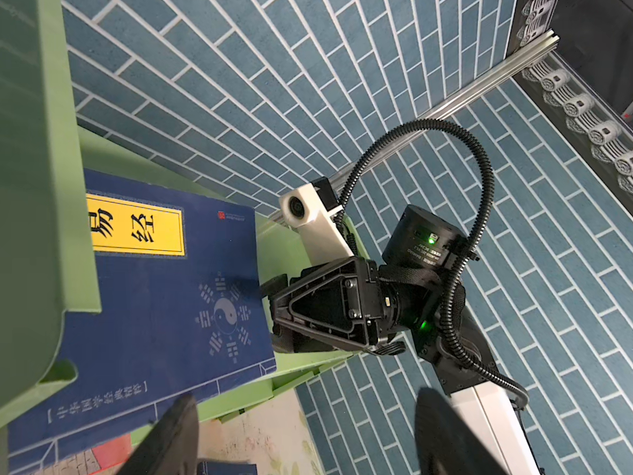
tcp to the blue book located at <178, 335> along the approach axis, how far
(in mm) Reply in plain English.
Along the gripper's pointing direction, the blue book located at <178, 335> lies ahead of the fingertips by 110 mm.
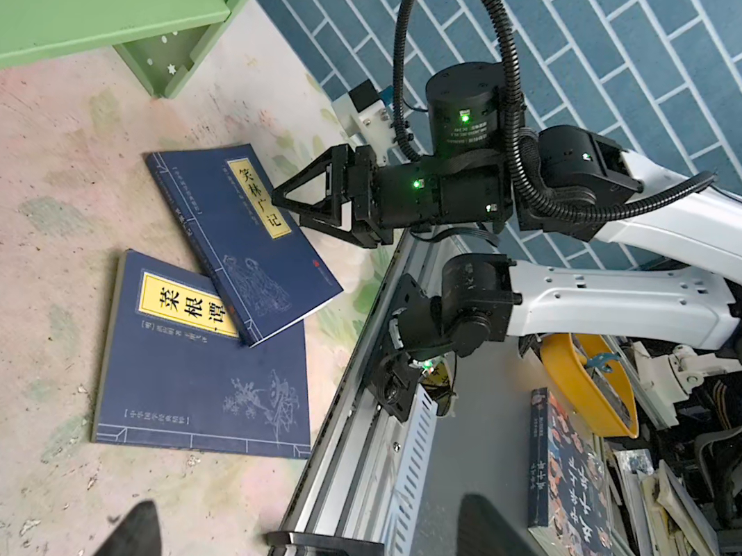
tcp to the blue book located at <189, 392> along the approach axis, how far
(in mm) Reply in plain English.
Along the gripper's pointing direction, the blue book located at <189, 392> lies ahead of the fingertips by 210 mm.
